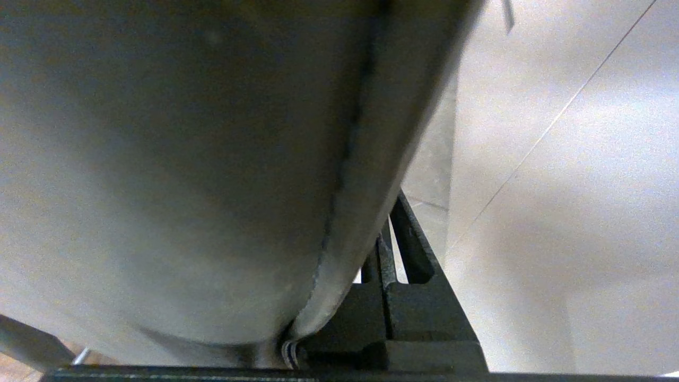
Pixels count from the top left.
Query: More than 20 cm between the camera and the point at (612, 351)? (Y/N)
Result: Y
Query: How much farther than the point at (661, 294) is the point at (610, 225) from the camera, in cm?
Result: 9.4 cm
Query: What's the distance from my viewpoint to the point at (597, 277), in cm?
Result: 38.0 cm
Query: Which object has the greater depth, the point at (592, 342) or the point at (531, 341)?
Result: The point at (531, 341)
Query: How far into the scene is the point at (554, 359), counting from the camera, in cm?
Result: 39.8 cm
